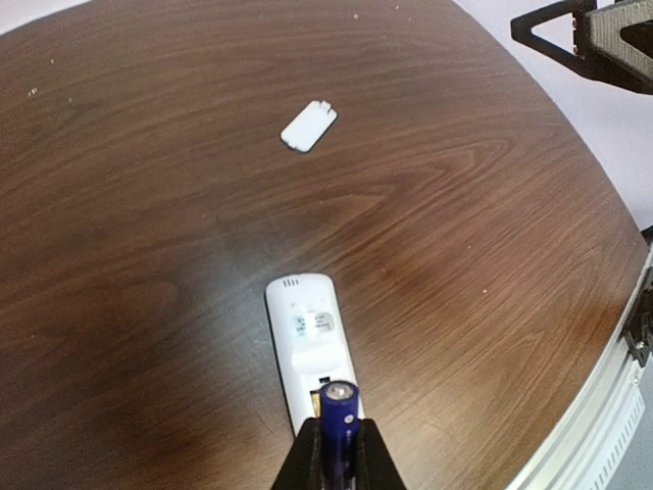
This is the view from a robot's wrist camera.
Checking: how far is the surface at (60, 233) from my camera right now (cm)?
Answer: 19.6
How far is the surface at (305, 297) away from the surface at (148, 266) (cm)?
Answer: 10.9
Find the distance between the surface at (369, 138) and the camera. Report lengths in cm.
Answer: 31.0
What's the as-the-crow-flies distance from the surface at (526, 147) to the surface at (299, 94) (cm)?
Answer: 30.7
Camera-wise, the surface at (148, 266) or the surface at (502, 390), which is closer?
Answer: surface at (148, 266)
